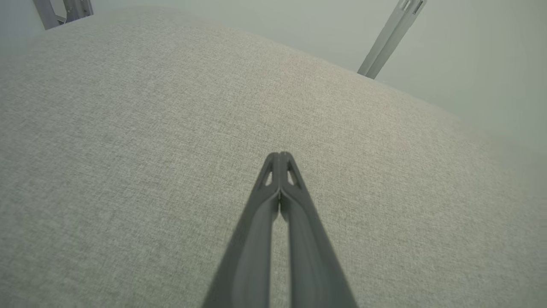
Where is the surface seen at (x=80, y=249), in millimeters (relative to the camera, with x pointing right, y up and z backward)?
(-111, -59, -111)

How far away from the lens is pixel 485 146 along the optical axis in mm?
329

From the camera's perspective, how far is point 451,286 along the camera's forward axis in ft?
0.502

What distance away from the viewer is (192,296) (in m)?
0.114

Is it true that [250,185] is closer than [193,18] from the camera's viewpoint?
Yes

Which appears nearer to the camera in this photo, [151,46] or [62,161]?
[62,161]

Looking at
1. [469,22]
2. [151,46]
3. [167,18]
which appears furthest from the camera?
[469,22]

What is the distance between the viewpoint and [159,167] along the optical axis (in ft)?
0.496

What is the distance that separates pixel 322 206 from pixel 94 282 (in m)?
0.151

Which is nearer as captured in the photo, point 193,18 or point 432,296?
point 432,296

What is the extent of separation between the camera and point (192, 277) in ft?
0.388

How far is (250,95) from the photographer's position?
0.233 m

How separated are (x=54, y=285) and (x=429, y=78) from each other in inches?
35.42

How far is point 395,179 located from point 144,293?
0.222 m

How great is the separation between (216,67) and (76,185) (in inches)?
7.21

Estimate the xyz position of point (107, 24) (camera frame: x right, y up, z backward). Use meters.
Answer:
(-0.228, 0.163, -0.271)

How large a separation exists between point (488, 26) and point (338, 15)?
0.415 metres

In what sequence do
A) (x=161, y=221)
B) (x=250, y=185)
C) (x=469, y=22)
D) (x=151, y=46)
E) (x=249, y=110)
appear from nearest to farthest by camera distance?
(x=161, y=221) < (x=250, y=185) < (x=249, y=110) < (x=151, y=46) < (x=469, y=22)

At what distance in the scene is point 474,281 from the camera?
0.526ft

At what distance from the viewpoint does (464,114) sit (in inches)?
28.79

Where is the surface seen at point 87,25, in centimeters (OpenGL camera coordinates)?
(-24.7, 15.6, -25.8)

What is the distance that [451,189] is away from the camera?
8.74 inches

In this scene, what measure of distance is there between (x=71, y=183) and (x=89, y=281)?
63 mm
